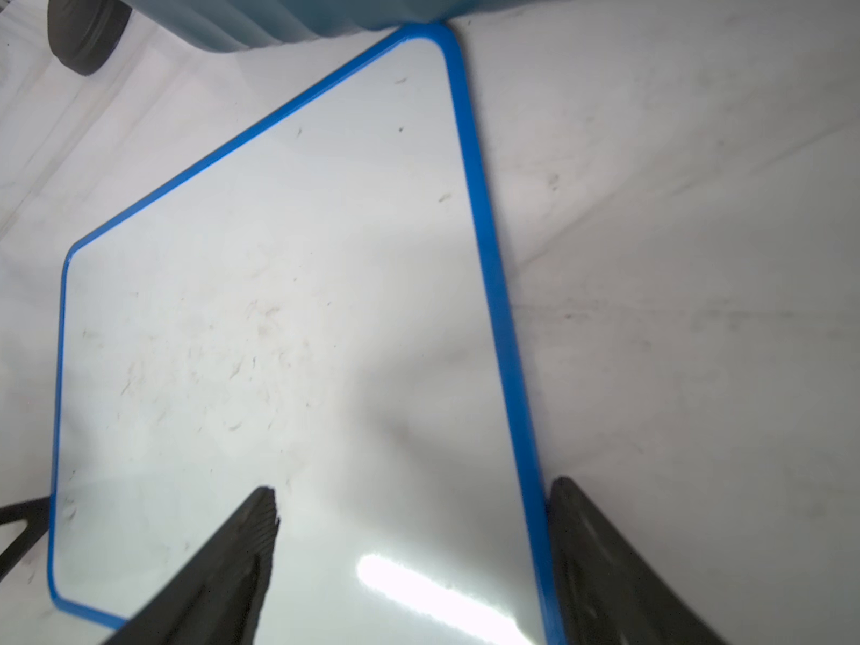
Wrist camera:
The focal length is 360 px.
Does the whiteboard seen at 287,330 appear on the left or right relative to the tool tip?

left

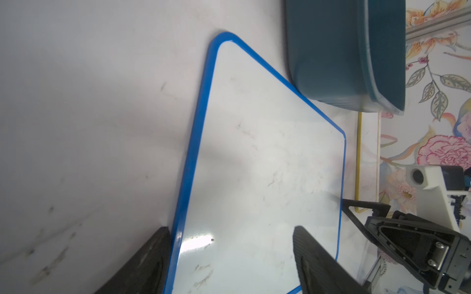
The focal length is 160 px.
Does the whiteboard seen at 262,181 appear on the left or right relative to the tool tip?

right

